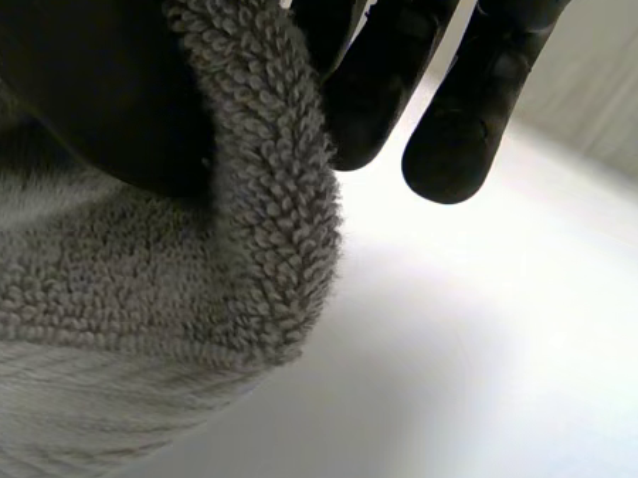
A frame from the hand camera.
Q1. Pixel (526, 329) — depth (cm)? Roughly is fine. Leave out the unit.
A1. 35

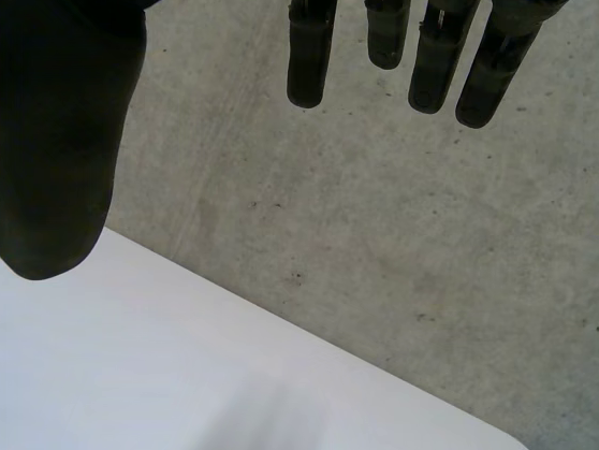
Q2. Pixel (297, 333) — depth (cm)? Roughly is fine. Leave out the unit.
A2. 68

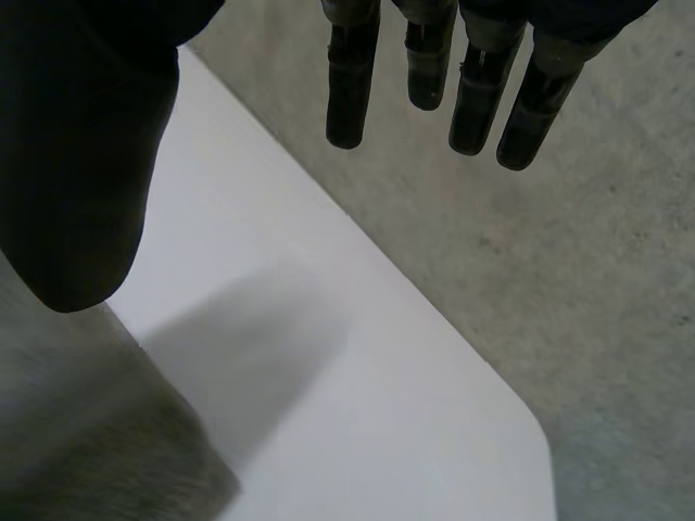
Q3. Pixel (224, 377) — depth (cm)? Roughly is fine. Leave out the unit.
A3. 32

